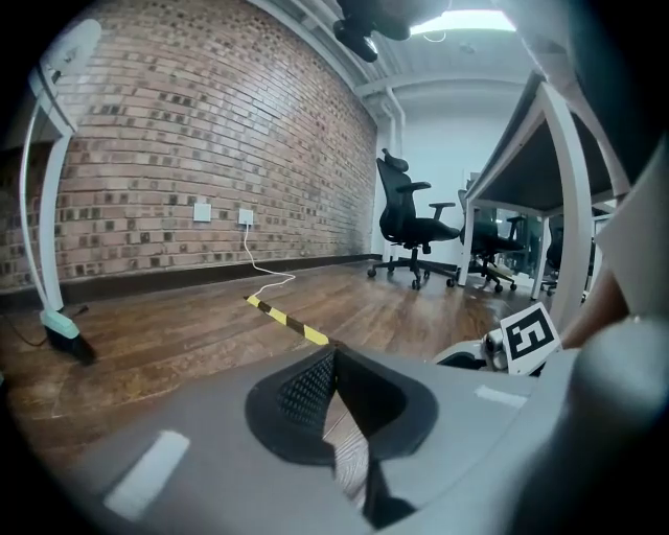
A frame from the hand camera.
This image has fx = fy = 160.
**Question:** Quick one: depth of the point at (344, 273)?
**Answer:** 1.250 m

**Question:** Camera-to-point at (293, 227) range?
**Answer:** 1.136 m

**Question:** Does the point at (443, 171) lie farther from the camera than the point at (284, 232)?
**Answer:** yes

**Question:** How far from the camera would you say the point at (217, 165) is?
**Answer:** 0.644 m

**Question:** Estimate the real-world distance between the point at (243, 135) and the point at (217, 165).
**Answer:** 0.253 m

**Question:** In the actual world, the point at (293, 227) is how far from the point at (251, 163)?
**Answer:** 0.513 m

